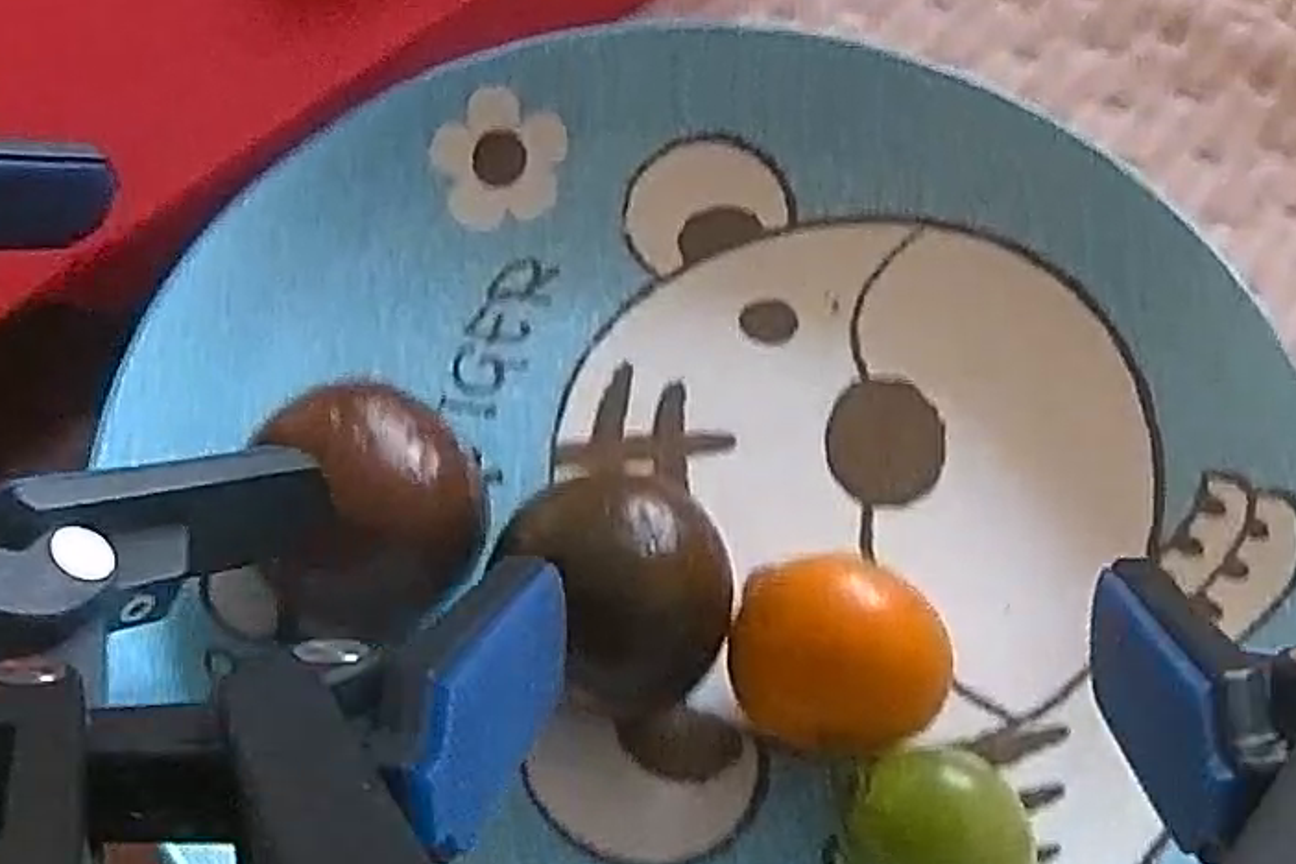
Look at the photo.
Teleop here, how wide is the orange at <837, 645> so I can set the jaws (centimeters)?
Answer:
Around 3.4 centimeters.
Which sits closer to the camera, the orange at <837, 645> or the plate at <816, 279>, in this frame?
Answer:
The orange.
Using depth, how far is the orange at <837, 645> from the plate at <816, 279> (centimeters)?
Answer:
Around 8.9 centimeters.
